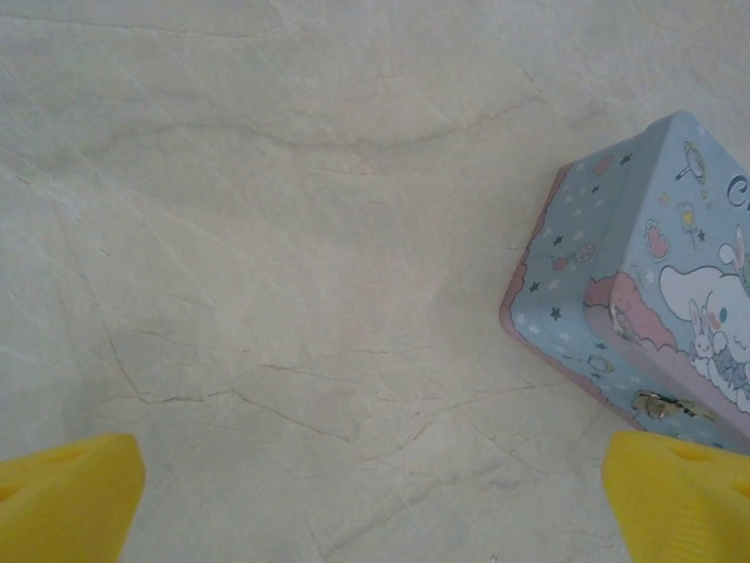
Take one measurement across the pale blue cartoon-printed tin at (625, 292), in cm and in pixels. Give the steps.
Physical span ≈ 16.0 cm
Endpoints: (625, 141), (625, 415)
Span in the image = 415 − 141 = 274 px
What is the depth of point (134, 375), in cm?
18.2
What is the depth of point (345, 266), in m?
0.23
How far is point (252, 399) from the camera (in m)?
0.20
